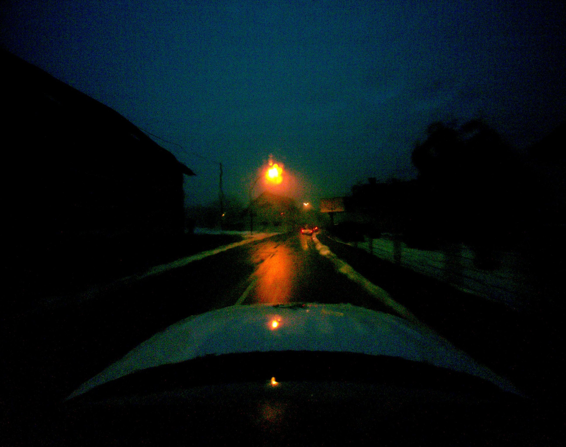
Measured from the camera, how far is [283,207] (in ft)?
168

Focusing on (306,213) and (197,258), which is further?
(306,213)

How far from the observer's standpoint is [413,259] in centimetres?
710

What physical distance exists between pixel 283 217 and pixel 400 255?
4425 centimetres

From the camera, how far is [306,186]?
25.3 metres

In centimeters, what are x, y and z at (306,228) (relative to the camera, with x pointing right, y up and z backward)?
(329, -111, -3632)

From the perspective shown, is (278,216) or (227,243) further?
(278,216)

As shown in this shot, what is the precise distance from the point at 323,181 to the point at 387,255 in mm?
17749

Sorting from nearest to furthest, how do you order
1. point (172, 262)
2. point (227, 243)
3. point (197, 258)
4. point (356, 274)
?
point (356, 274), point (172, 262), point (197, 258), point (227, 243)

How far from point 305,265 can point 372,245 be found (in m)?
3.63

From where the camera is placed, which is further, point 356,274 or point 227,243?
point 227,243

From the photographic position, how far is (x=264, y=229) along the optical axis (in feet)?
171

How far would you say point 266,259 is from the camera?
29.8ft

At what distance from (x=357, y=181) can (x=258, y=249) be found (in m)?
16.1

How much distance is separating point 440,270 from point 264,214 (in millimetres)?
47650

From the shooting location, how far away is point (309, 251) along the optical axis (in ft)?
39.3

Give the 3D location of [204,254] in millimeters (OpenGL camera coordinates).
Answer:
(-4052, -1562, -10381)

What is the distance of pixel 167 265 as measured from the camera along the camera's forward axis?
7614 millimetres

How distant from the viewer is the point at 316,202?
83.5ft

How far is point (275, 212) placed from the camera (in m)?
51.6

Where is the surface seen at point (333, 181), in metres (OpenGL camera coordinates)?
(5.42, 4.70, -24.72)

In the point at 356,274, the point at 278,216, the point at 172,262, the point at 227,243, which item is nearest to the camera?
the point at 356,274

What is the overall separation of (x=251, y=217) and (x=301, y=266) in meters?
46.6
